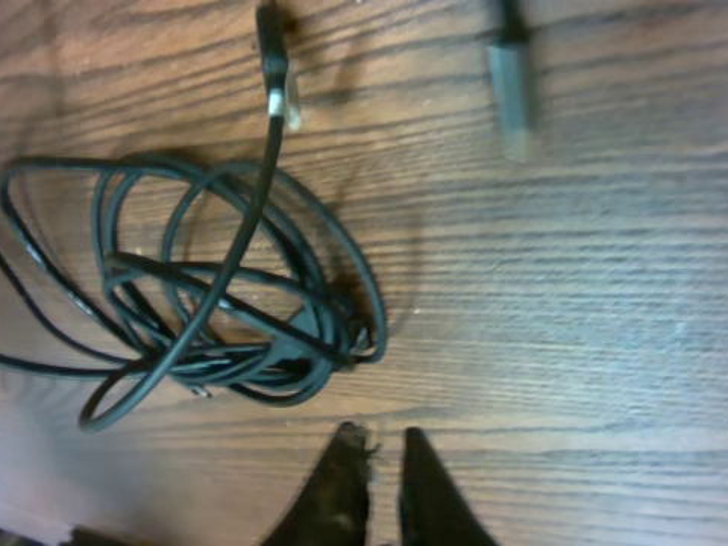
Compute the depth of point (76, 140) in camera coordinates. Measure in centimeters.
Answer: 20.3 cm.
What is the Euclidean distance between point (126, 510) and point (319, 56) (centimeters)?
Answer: 40.6 cm.
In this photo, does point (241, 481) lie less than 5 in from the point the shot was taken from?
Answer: No.
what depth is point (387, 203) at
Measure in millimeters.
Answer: 157 mm.
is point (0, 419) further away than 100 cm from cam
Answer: No.
